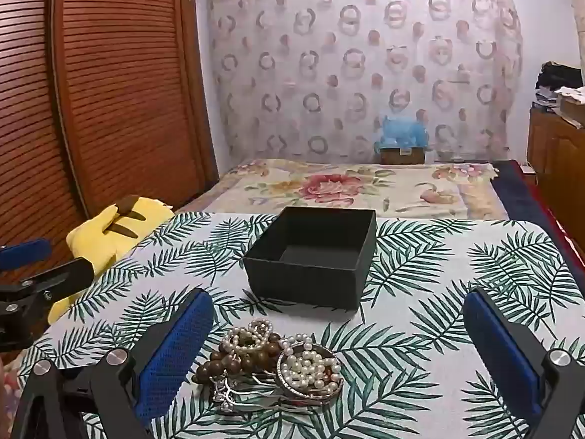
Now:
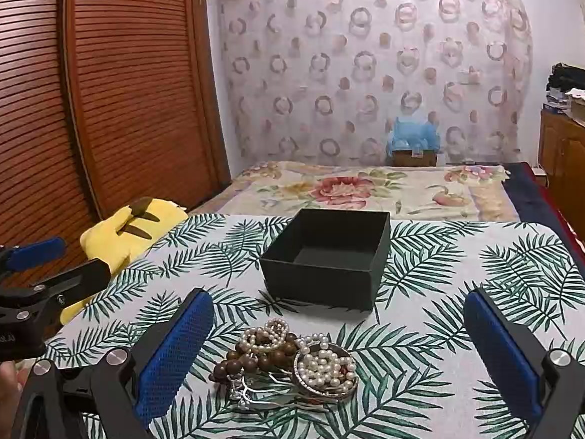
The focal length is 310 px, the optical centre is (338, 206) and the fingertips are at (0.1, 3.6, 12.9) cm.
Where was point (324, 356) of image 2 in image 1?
[308, 357]
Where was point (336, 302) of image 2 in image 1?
[321, 301]
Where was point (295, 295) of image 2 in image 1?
[280, 295]
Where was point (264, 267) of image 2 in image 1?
[248, 266]
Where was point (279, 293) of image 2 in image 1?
[263, 293]
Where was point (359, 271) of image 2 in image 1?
[344, 270]
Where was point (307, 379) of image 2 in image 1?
[290, 381]
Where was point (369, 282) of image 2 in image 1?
[354, 281]
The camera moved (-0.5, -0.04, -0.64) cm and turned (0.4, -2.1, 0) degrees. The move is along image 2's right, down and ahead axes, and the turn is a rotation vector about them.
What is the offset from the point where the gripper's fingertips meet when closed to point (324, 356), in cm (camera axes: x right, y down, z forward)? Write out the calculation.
Match in image 1: (308, 357)
Lens distortion: too large to triangulate
Depth by eye ≈ 25.2 cm
Right of the camera ≈ -1.2 cm
Down from the camera ≈ 13.3 cm
Offset = (right, down, depth) - fingertips = (-1.2, 13.3, 25.2) - (0.1, 3.6, 12.9) = (-1.3, 9.7, 12.3) cm
Between the fingers? no
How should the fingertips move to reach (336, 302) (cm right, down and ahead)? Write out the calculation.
Match in image 1: (321, 301)
Lens distortion: small
With the camera's turn undone = (321, 301) rotated by (-0.4, 2.1, 0) degrees = (332, 303)
Disparity in x = 332 - 336 = -4 px, too small to triangulate
Depth by eye ≈ 33.2 cm
Right of the camera ≈ -0.2 cm
Down from the camera ≈ 10.6 cm
Offset = (right, down, depth) - fingertips = (-0.2, 10.6, 33.2) - (0.1, 3.6, 12.9) = (-0.3, 7.0, 20.3) cm
Between the fingers? no
